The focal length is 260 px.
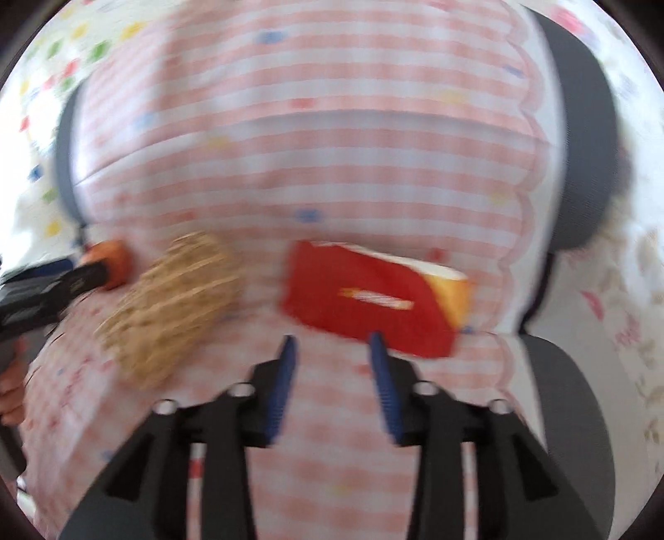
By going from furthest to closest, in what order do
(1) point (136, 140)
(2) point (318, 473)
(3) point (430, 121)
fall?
(1) point (136, 140)
(3) point (430, 121)
(2) point (318, 473)

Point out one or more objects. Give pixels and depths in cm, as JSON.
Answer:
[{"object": "red packet", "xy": [369, 296], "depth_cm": 21.3}]

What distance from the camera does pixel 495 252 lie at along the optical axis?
0.21 m

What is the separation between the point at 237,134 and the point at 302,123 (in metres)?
0.06

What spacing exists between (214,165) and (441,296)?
0.767 ft

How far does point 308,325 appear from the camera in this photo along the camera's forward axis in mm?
221

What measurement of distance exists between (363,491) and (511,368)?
6.28 inches

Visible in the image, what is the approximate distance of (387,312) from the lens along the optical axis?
20.8 centimetres

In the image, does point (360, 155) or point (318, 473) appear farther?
point (360, 155)

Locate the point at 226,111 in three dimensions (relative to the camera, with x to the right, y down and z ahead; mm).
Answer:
(-91, -146, 174)

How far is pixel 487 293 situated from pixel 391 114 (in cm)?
19.7

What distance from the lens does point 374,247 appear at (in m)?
0.24

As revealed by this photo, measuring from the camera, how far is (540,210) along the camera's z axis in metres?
0.17

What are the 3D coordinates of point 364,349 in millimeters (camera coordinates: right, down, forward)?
(28, 57, 204)

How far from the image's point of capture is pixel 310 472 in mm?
126

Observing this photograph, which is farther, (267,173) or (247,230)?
(247,230)

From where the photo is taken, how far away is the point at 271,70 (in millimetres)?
155

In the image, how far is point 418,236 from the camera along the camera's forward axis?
22.7 centimetres
